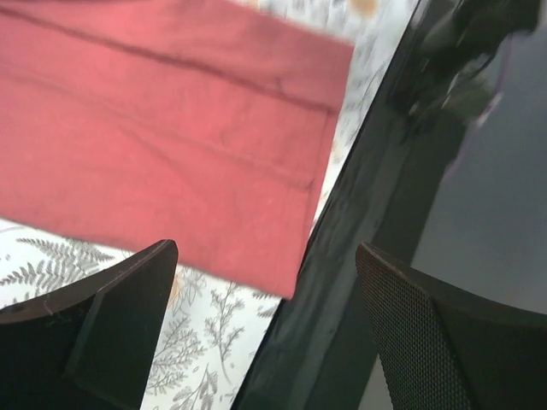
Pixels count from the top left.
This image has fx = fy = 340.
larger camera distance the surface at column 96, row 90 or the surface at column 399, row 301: the surface at column 96, row 90
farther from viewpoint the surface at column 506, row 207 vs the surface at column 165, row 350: the surface at column 506, row 207
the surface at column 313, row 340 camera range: 33.7 cm
